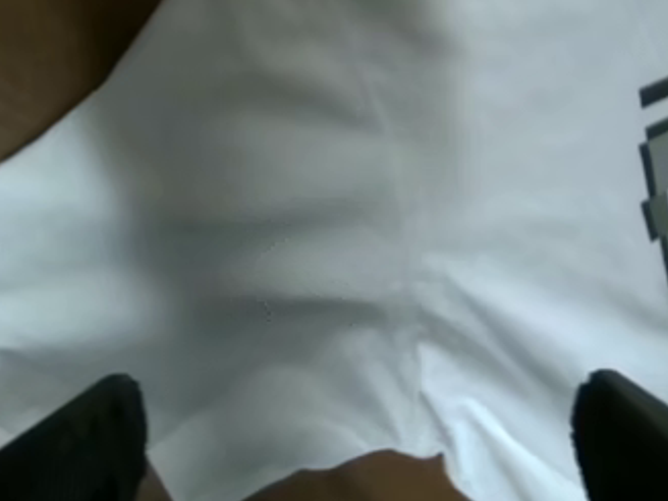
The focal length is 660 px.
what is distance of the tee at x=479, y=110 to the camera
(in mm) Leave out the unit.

271

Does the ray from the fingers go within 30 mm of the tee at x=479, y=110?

no

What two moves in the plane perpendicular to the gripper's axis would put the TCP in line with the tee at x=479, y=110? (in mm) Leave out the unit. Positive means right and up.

(48, -24)

